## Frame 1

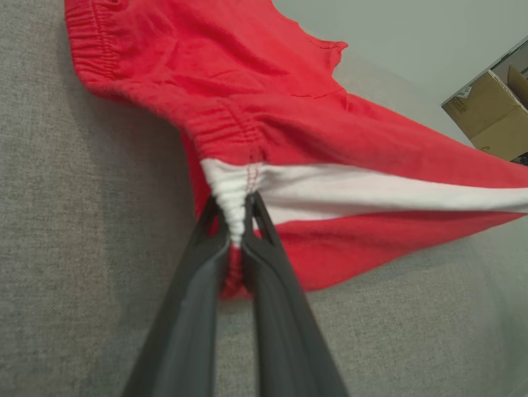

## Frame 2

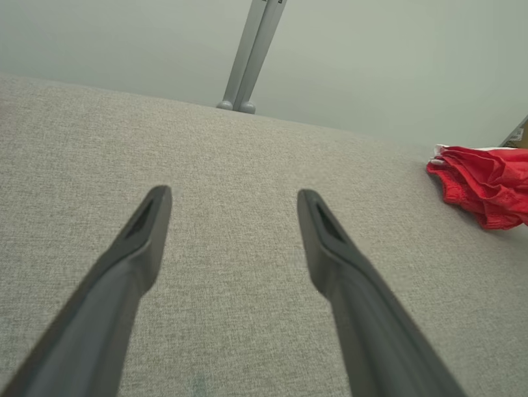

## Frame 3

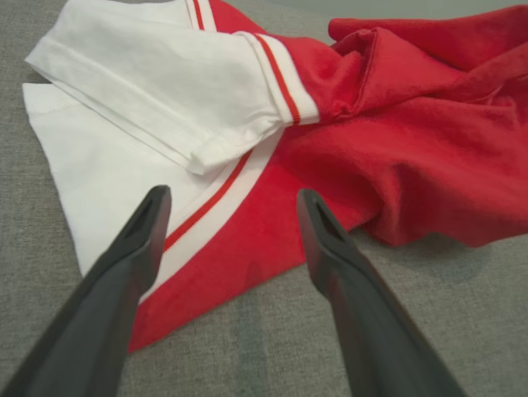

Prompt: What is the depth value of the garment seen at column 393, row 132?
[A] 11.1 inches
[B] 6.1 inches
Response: B

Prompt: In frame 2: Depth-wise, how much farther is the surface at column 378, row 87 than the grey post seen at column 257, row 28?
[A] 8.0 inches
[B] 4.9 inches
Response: A

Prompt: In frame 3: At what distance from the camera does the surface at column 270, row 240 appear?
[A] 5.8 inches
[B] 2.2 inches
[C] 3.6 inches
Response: A

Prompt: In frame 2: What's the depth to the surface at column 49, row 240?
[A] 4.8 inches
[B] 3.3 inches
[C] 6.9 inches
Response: C

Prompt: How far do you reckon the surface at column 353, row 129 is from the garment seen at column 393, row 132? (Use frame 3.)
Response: 0.7 inches.

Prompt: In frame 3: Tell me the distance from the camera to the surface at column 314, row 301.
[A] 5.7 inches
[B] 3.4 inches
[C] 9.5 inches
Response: A

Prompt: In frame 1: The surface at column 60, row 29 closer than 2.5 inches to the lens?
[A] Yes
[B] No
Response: B

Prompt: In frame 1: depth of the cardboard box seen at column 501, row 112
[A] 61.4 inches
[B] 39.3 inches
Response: B

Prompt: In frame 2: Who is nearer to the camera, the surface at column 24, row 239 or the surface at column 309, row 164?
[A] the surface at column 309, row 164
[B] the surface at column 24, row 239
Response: B

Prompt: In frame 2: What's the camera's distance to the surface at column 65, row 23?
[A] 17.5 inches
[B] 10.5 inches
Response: A

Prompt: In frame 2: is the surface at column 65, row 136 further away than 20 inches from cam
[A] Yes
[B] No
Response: B

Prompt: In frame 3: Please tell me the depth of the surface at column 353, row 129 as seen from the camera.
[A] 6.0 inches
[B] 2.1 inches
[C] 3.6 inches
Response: A

